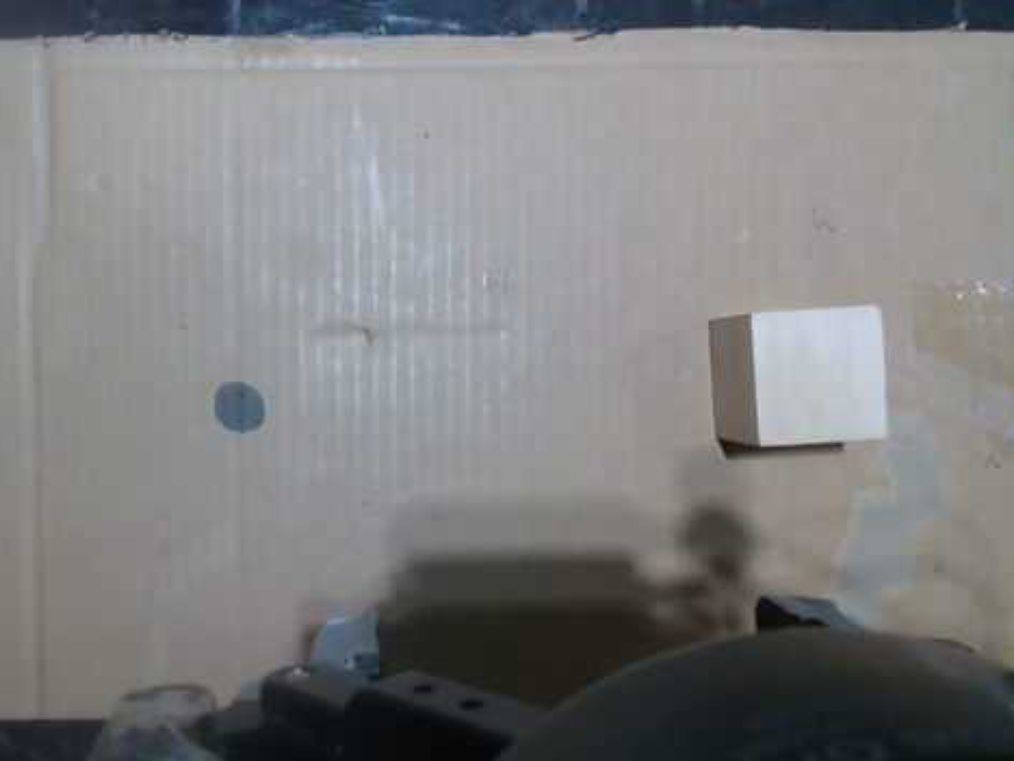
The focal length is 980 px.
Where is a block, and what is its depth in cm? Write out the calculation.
Pixel: (796, 358)
Edge pixels: (794, 310), (802, 442)
Size in the image = √((802 - 794)² + (442 - 310)²) = 132 px
Actual size ≈ 5.0 cm
Depth = focal length × actual size / size in the image = 980 × 5.0 / 132 = 37.1 cm
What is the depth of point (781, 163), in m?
0.416
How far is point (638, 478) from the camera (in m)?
0.418
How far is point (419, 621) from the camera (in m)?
0.419
